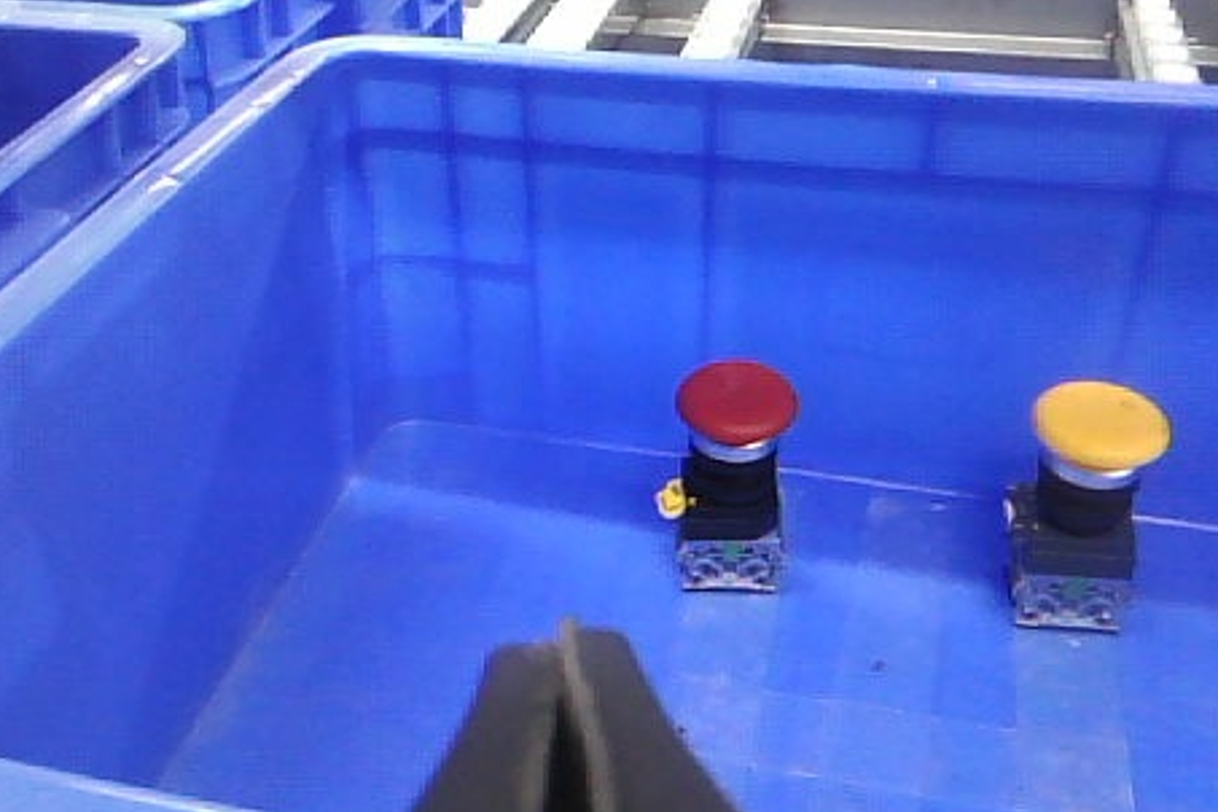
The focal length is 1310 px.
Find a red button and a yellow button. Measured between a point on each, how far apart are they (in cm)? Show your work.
Red button: pixel (738, 404), depth ≈ 40.4 cm
Yellow button: pixel (1101, 426), depth ≈ 38.4 cm
Difference across the image ≈ 10.2 cm
Depth difference = 40.4 - 38.4 = 2.0 cm
Distance = √(difference across the image² + depth difference²) = √(10.2² + 2.0²) = 10.4 cm
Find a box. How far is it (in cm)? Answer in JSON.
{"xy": [87, 662], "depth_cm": 34.4}
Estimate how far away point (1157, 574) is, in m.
0.436
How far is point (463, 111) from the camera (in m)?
0.441
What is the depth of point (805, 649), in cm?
42.0
